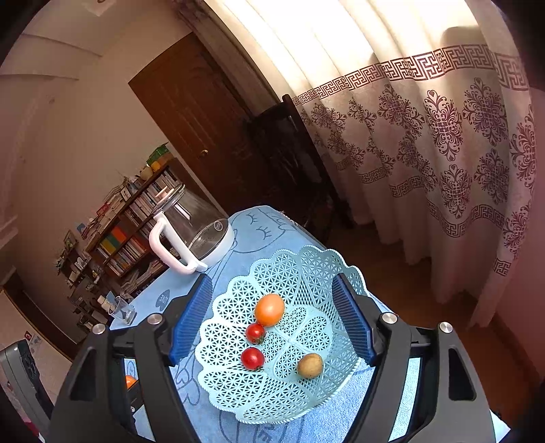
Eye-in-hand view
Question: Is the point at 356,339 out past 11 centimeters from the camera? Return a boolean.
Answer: False

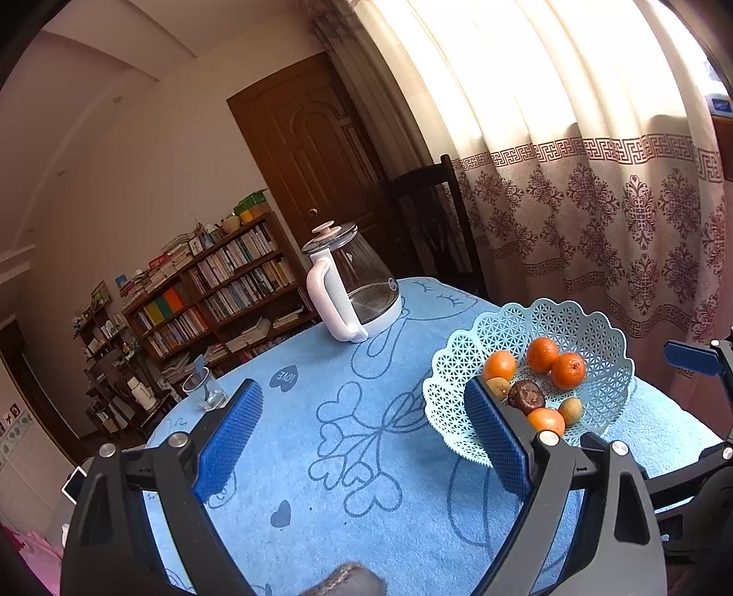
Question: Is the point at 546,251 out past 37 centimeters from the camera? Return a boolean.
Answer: True

